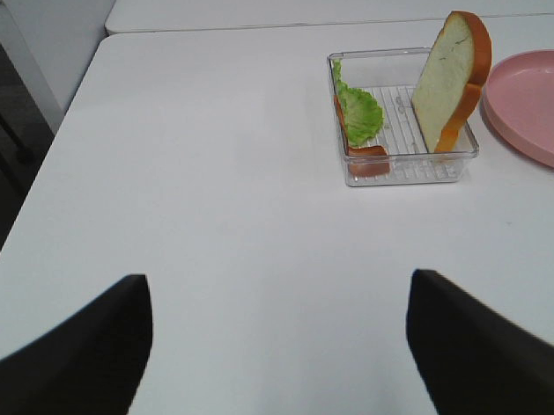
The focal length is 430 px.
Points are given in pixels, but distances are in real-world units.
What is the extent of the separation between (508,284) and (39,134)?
1745 millimetres

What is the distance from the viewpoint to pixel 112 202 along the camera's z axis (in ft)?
1.53

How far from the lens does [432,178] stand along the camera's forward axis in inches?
18.32

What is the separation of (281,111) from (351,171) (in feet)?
0.48

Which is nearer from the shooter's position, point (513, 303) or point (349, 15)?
point (513, 303)

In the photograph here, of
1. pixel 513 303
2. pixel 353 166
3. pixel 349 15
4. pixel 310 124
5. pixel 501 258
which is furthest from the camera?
pixel 349 15

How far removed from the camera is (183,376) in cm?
35.3

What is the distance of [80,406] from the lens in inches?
3.21

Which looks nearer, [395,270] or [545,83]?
[395,270]

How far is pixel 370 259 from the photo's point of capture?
41.3 centimetres

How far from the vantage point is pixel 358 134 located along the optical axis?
511mm

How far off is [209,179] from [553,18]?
596 millimetres

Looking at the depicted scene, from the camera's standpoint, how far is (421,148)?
1.646 feet

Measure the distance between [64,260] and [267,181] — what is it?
0.22 m

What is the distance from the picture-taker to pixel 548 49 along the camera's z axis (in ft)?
1.82

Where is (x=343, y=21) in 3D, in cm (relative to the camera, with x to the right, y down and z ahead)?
(10.6, -29.6, 68.2)

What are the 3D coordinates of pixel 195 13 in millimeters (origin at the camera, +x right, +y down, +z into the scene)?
(-136, -322, 712)

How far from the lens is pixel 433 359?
10.6cm

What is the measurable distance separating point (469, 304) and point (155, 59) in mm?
628

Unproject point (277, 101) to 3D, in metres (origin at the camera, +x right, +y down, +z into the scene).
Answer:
(0.001, -0.140, 0.565)

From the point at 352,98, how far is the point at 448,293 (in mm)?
450

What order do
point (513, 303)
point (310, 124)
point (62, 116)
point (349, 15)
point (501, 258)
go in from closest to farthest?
point (513, 303) < point (501, 258) < point (310, 124) < point (62, 116) < point (349, 15)
